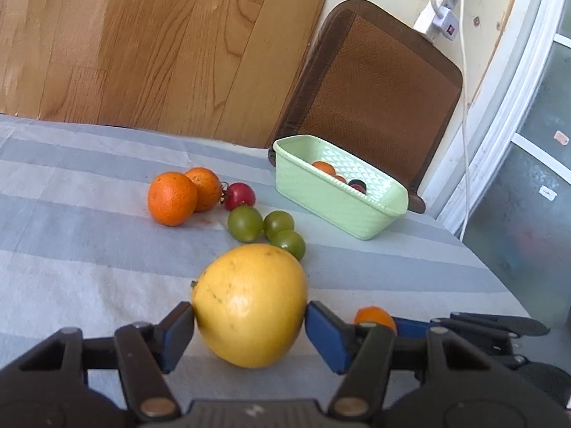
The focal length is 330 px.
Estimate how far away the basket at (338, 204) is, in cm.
35.8
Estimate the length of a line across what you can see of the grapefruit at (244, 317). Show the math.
Real size ≈ 5.5 cm
Edge pixels: (234, 365), (261, 243)
Apparent size = √((261 − 234)² + (365 − 243)²) = 125 px
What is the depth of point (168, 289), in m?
0.194
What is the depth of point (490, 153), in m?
0.548
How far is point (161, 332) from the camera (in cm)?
10.7
